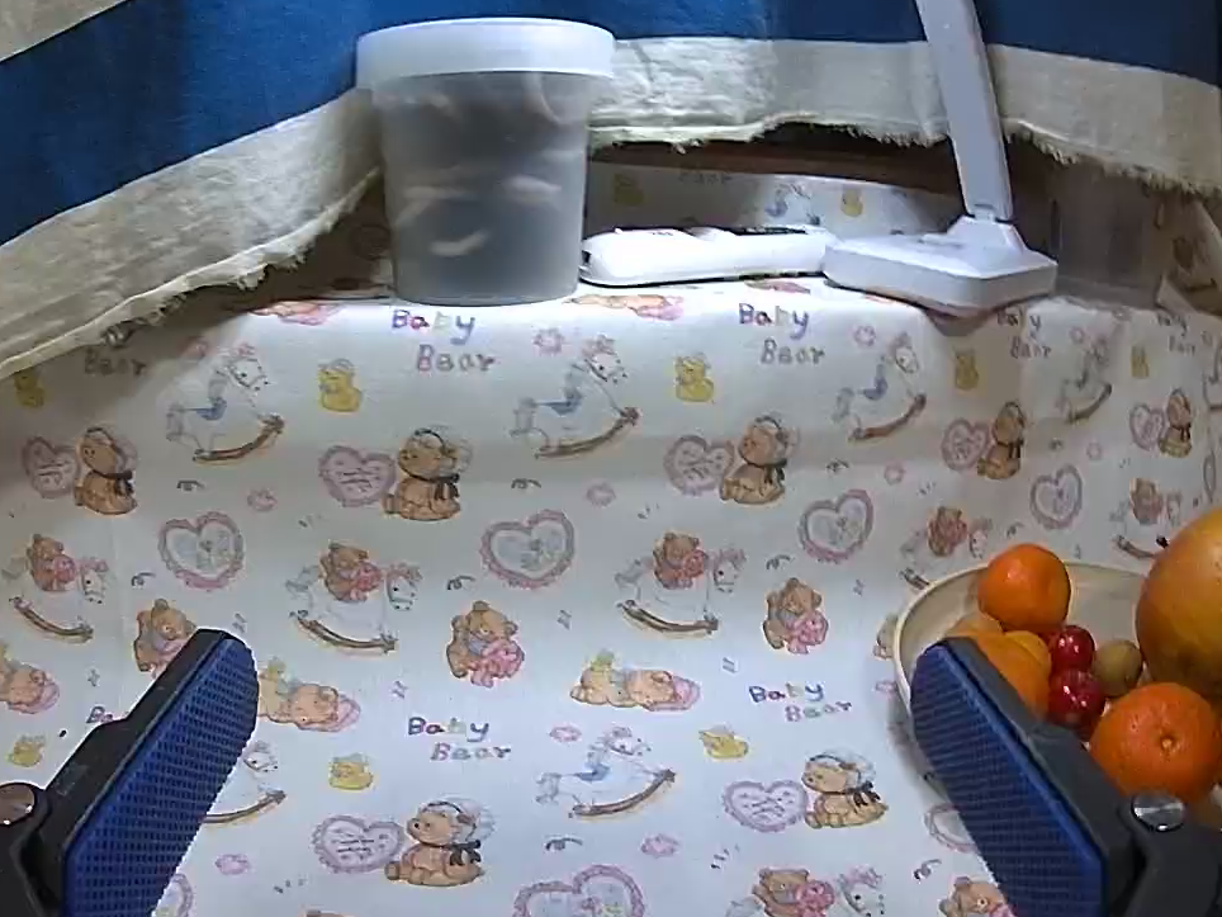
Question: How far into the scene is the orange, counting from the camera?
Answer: 178 millimetres

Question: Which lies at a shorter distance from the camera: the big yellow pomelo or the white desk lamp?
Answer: the big yellow pomelo

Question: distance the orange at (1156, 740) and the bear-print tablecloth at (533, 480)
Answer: 242 millimetres

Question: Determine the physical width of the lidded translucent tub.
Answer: 80 millimetres

